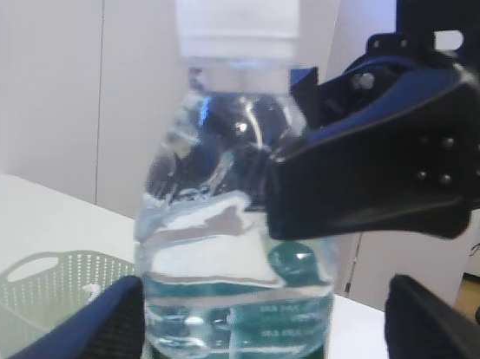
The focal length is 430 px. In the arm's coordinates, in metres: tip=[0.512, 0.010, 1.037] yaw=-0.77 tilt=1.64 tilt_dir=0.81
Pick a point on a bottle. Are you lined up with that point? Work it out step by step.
Bottle: at (236, 261)
Going straight down, the gripper lands at: (266, 306)
Error right in the image ≈ -0.011 m
Error up in the image ≈ -0.001 m
Image right, in the arm's axes = (cos(yaw), sin(yaw)) = (cos(-0.77), sin(-0.77)) = (0.718, -0.696)
Image up, in the arm's axes = (-sin(yaw), cos(yaw)) = (0.696, 0.718)
Move = error right * image right + error up * image up = -0.011 * (0.718, -0.696) + (-0.001) * (0.696, 0.718) = (-0.009, 0.007) m
Target = tip + move = (0.512, 0.010) + (-0.009, 0.007) = (0.503, 0.017) m
Distance to move = sqrt((-0.009)^2 + 0.007^2) = 0.011 m
Lined up (within 0.02 m)? 0.011 < 0.02, so yes
